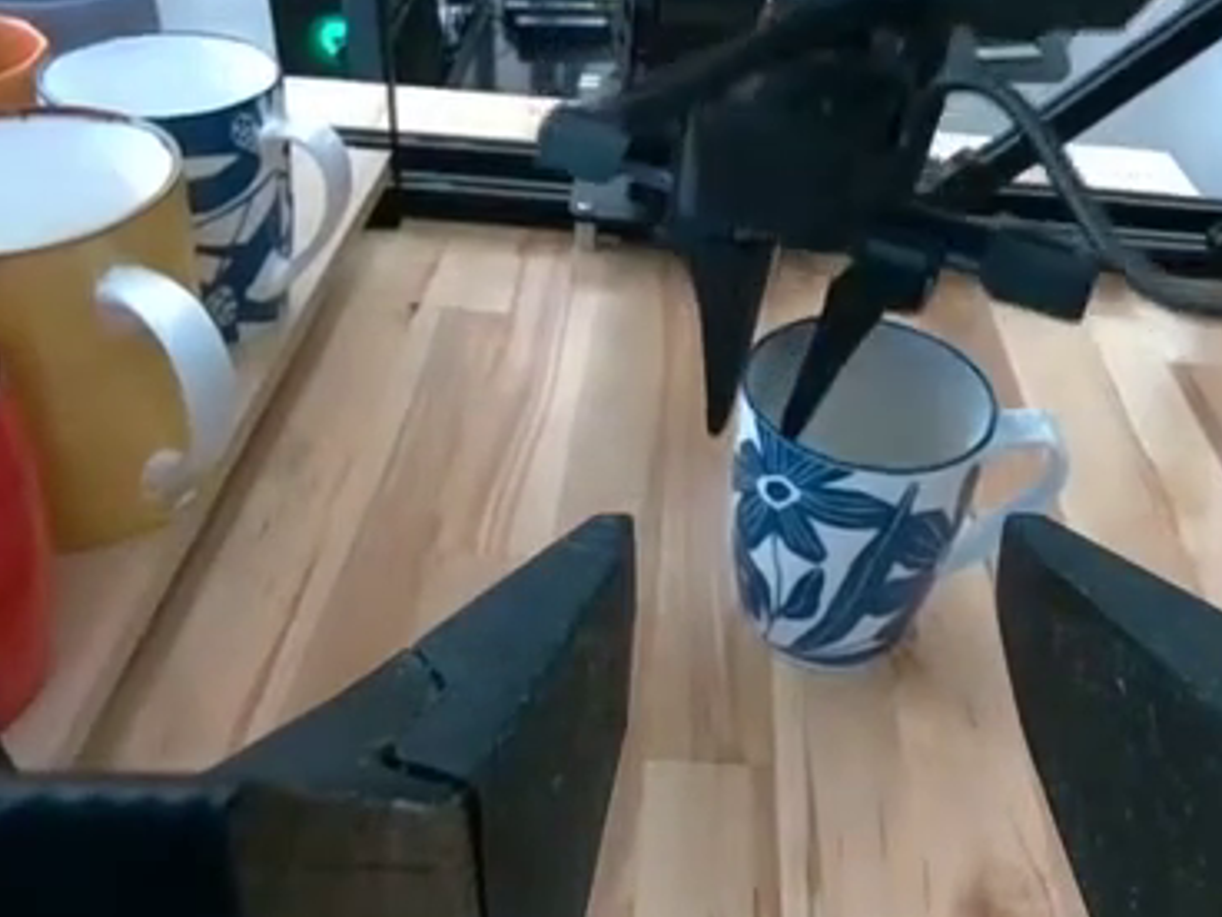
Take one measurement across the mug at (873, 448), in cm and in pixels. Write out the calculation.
Real size ≈ 11.2 cm
Edge pixels: (735, 577), (969, 360)
Apparent size = √((969 - 735)² + (577 - 360)²) = 319 px
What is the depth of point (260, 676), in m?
0.372
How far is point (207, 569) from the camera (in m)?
0.406
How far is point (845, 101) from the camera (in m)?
0.279
